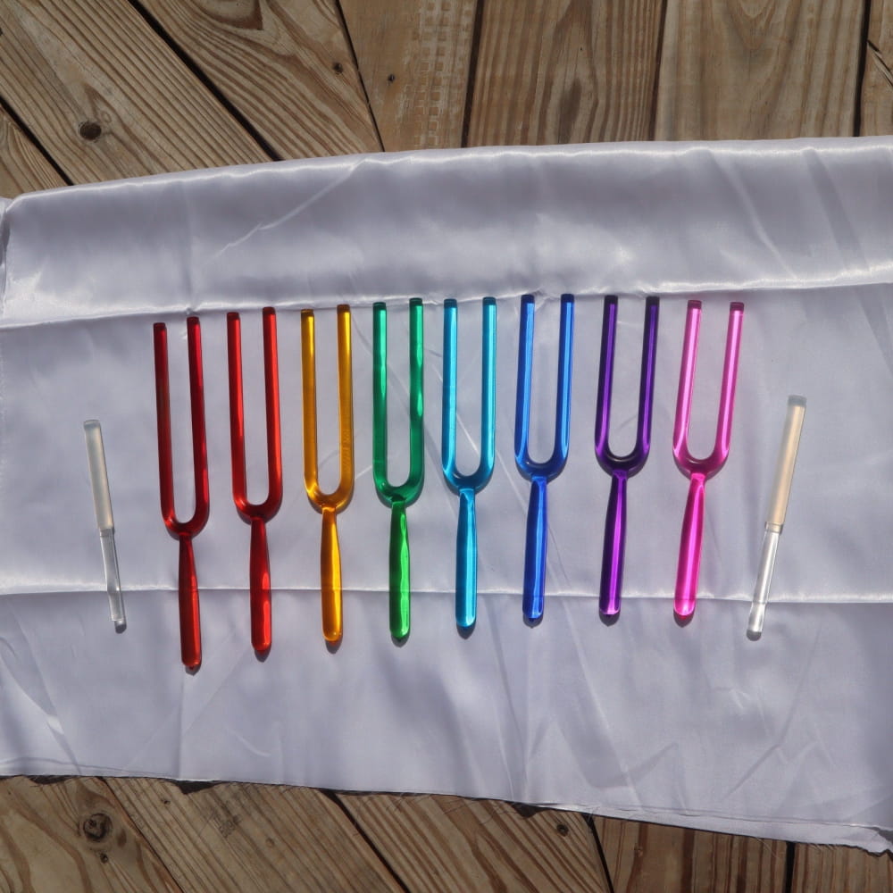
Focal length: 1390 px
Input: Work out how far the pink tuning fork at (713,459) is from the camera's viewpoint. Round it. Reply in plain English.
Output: Somewhere near 39 inches.
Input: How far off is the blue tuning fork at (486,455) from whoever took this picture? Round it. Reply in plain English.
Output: It's about 40 inches away.
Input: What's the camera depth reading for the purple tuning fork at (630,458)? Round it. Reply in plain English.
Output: Estimated at 40 inches.
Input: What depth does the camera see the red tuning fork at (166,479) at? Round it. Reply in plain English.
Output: The red tuning fork at (166,479) sits about 41 inches away.
